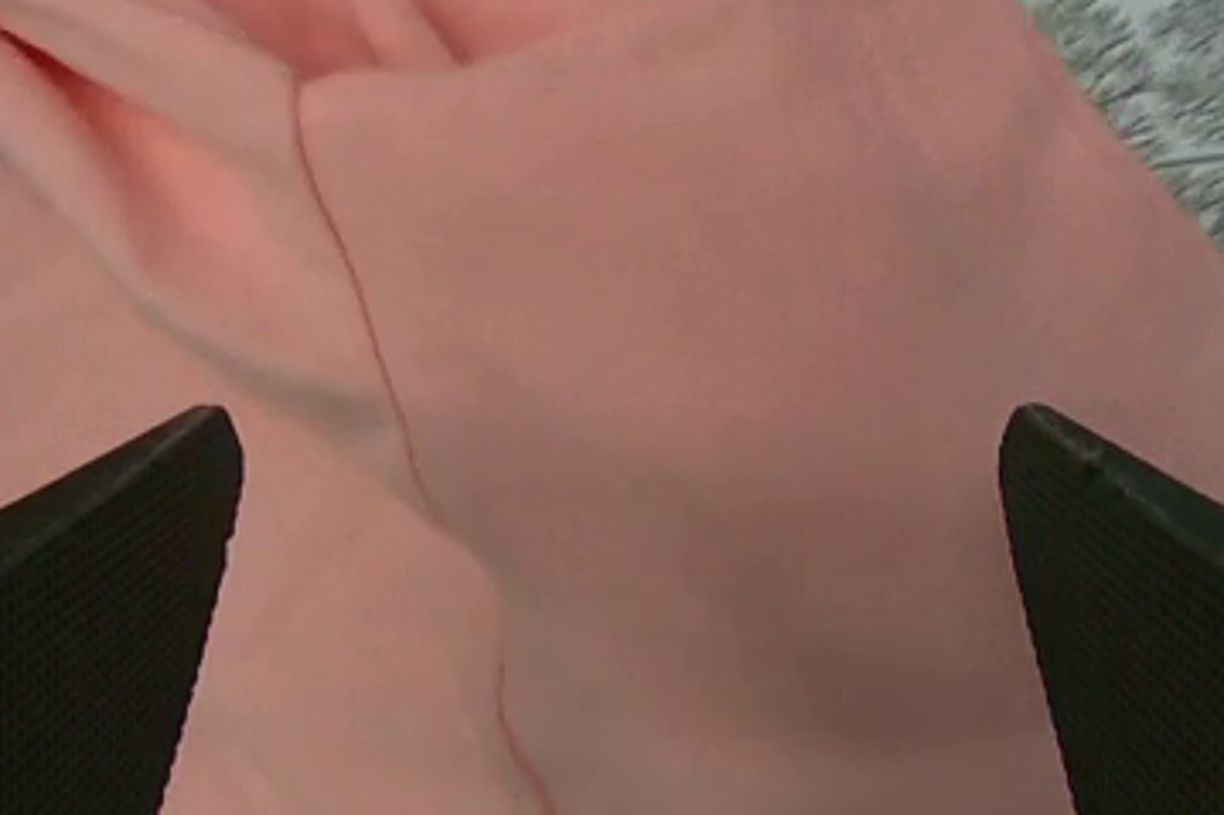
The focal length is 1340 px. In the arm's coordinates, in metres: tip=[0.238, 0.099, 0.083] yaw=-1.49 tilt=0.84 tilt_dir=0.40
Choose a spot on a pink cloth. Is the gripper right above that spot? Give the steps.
Pink cloth: at (622, 223)
Where the gripper would land: (756, 355)
Gap right in the picture ≈ -0.021 m
Gap up in the picture ≈ 0.021 m
Picture right, in the arm's axes = (cos(yaw), sin(yaw)) = (cos(-1.49), sin(-1.49)) = (0.081, -0.997)
Picture up, in the arm's axes = (-sin(yaw), cos(yaw)) = (0.997, 0.081)
Move = gap right × picture right + gap up × picture up = -0.021 × (0.081, -0.997) + 0.021 × (0.997, 0.081) = (0.019, 0.023) m
Goal = tip + move = (0.238, 0.099) + (0.019, 0.023) = (0.257, 0.122) m
Distance to move = √(0.019² + 0.023²) = 0.030 m
Lined up (within 0.02 m)? 0.030 ≥ 0.02, so no
